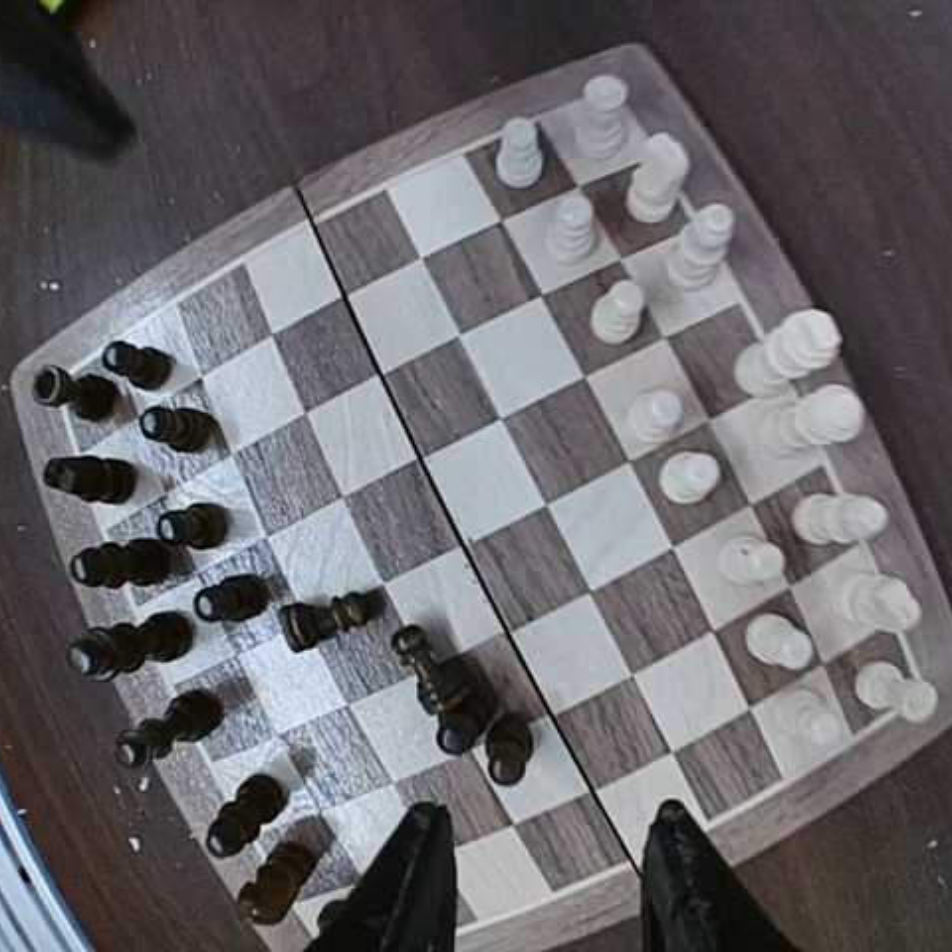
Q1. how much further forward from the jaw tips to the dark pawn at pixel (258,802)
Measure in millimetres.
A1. 68 mm forward.

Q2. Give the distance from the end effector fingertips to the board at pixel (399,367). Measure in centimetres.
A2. Around 15.6 cm to the board at pixel (399,367).

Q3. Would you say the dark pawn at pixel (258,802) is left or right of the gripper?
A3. Left.

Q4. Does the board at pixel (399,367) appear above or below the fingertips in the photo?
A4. In the photo, the board at pixel (399,367) is above the fingertips.

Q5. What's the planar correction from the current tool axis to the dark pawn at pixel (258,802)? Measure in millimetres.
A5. Shift 93 mm left and 89 mm down.

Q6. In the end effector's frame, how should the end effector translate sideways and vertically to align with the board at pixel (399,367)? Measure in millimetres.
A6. It's 46 mm left and 32 mm up.

